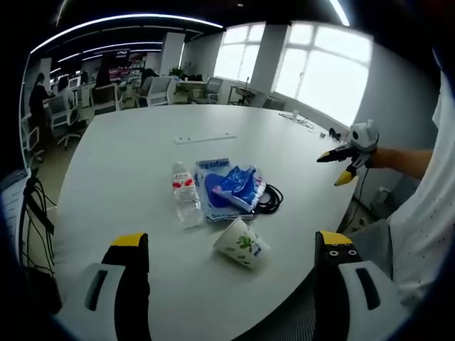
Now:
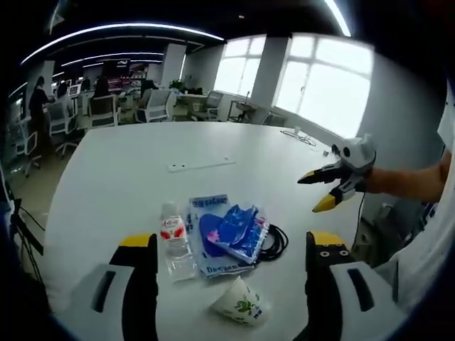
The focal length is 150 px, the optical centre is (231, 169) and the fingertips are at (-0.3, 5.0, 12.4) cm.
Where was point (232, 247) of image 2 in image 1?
[234, 194]
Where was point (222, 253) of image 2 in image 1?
[226, 204]
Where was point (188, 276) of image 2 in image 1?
[196, 222]
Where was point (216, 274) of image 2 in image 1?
[220, 219]
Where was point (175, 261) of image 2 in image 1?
[185, 209]
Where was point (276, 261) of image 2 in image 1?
[273, 214]
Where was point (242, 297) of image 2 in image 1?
[243, 233]
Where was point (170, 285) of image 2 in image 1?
[179, 231]
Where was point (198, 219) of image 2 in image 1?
[204, 178]
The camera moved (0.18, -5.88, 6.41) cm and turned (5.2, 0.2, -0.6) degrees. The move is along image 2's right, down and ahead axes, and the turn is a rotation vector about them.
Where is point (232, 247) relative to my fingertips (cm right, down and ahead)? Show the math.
In image 1: (234, 194)
Lens distortion: too large to triangulate
Depth ≈ 24.9 cm
Right of the camera ≈ 0.2 cm
Down from the camera ≈ 14.4 cm
Offset = (right, down, depth) - fingertips = (0.2, 14.4, 24.9) - (-0.3, 5.0, 12.4) = (0.5, 9.4, 12.5) cm
Between the fingers? no
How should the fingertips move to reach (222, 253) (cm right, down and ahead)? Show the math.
In image 1: (226, 204)
Lens distortion: too large to triangulate
Depth ≈ 27.1 cm
Right of the camera ≈ -1.8 cm
Down from the camera ≈ 17.2 cm
Offset = (right, down, depth) - fingertips = (-1.8, 17.2, 27.1) - (-0.3, 5.0, 12.4) = (-1.5, 12.2, 14.7) cm
Between the fingers? no
